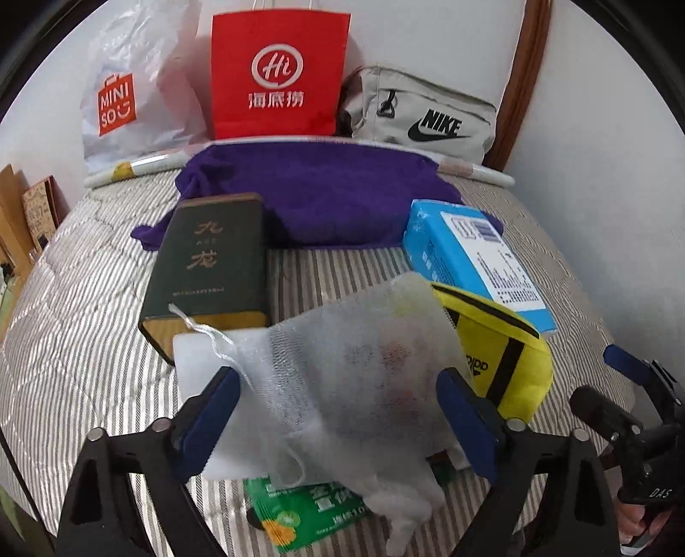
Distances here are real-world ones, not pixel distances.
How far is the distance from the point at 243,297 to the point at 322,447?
84 mm

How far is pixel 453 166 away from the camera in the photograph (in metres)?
0.43

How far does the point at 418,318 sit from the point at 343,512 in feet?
0.38

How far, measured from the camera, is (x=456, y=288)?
0.455 ft

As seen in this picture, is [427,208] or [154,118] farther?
[154,118]

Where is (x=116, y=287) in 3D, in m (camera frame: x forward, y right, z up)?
(0.192, -0.220, 0.011)

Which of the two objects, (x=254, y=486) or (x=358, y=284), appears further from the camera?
(x=358, y=284)

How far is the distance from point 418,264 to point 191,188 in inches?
10.01

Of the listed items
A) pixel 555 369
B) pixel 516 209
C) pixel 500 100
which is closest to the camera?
pixel 555 369

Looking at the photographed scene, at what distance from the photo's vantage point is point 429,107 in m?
0.38

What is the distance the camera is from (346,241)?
0.26 metres

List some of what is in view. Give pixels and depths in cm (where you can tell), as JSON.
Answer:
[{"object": "white mesh pouch", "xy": [355, 376]}, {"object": "striped mattress", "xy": [76, 308]}, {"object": "dark green box", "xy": [209, 265], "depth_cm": 14.1}, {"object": "flat white foam sheet", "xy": [193, 364], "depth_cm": 10.5}, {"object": "yellow pouch", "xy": [496, 359], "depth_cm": 12.8}, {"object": "green packet", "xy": [308, 514], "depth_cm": 10.6}]

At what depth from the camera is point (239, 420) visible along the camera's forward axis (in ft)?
0.34

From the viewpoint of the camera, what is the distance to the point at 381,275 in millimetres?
246

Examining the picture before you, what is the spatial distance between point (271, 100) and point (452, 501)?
0.56m

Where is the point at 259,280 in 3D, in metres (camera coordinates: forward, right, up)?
(0.143, -0.044, 0.010)

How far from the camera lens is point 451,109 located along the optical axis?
0.39 metres

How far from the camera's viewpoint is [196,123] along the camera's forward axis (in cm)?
34.1
